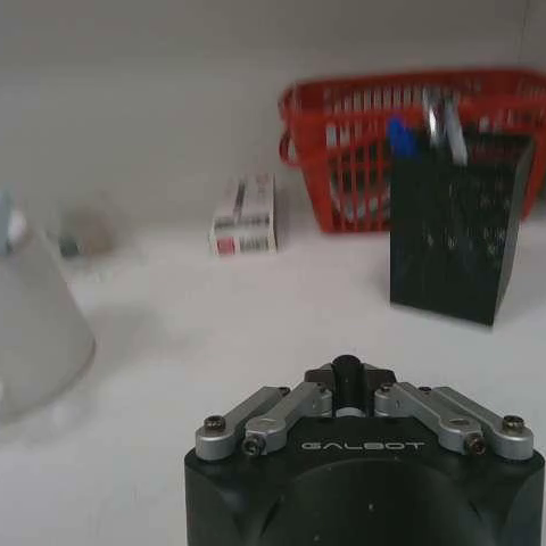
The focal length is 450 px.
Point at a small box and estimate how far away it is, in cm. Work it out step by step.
Location: (243, 213)
Endpoints: (212, 216), (275, 213)
Size in the image = √((275 - 212)² + (216 - 213)²) = 63 px
True size ≈ 5.9 cm
Depth = focal length × true size / size in the image = 450 × 5.9 / 63 = 42.1 cm
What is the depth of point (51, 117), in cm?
50.4
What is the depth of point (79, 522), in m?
0.20
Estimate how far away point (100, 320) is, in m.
0.33
